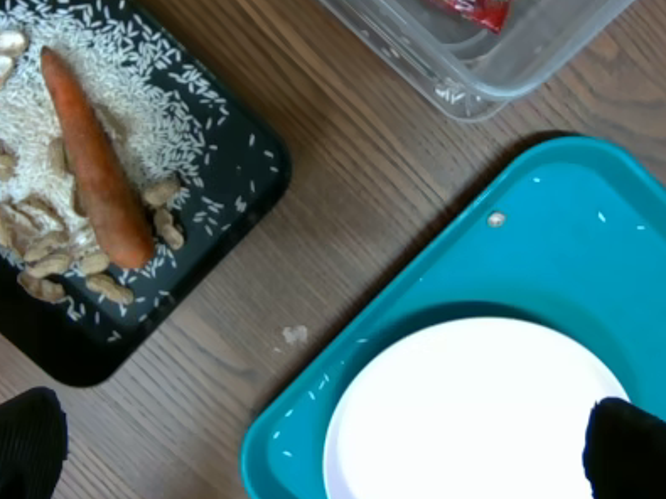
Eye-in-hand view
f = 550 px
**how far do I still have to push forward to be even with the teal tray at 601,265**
0.205 m.

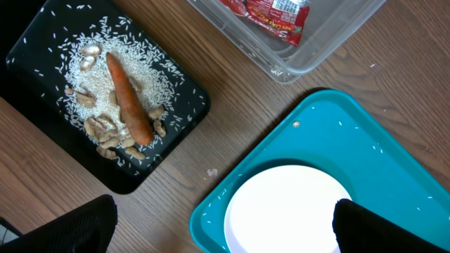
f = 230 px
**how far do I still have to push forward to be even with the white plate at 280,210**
0.175 m.

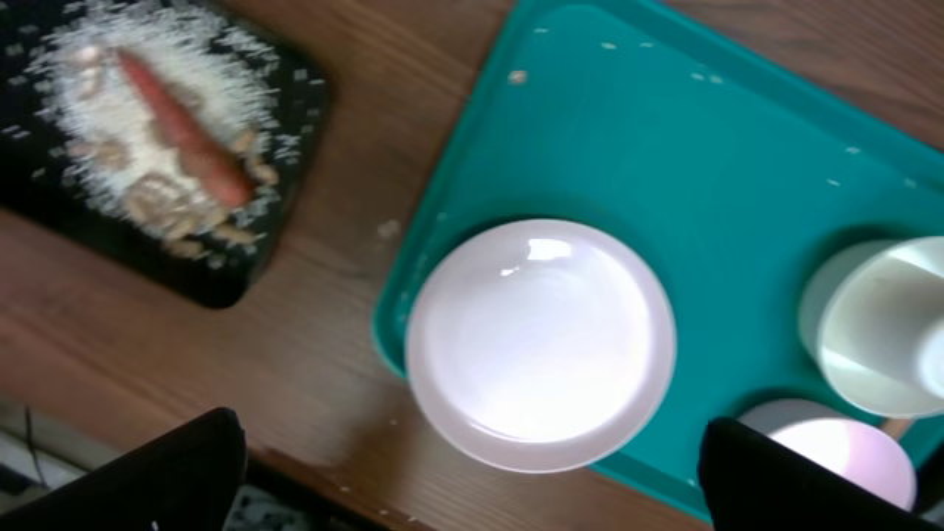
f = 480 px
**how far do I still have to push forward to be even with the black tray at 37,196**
0.263 m.

